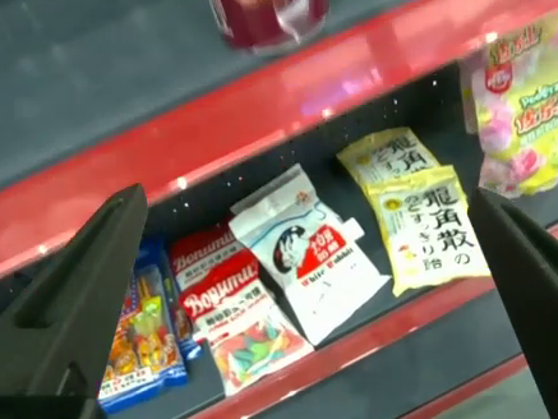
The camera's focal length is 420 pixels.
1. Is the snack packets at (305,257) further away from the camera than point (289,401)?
No
